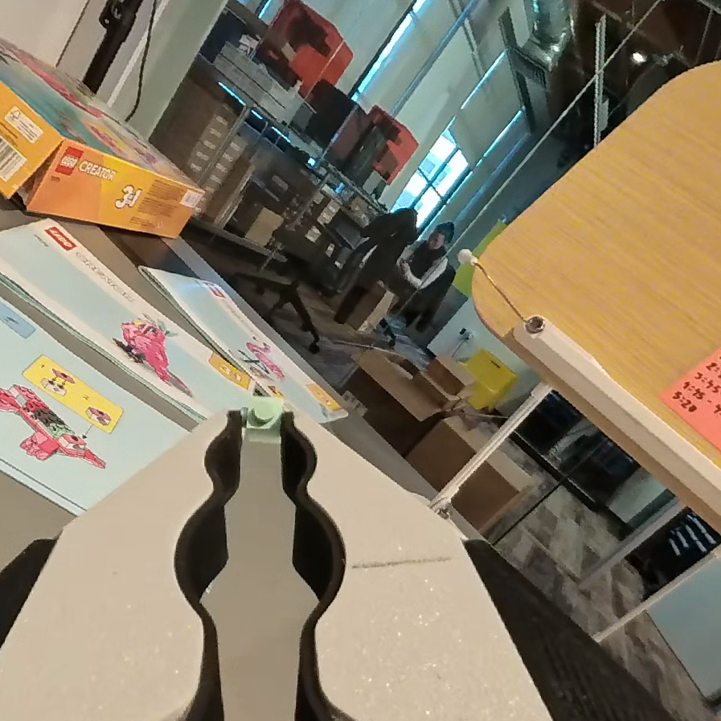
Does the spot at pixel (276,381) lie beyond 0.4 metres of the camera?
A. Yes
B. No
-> A
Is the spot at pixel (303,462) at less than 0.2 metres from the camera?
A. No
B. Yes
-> B
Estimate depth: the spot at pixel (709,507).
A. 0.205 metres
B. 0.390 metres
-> B
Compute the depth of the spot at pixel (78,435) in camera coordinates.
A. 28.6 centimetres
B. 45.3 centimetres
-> A
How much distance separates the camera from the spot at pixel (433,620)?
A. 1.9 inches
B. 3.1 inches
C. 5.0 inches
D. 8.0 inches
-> B
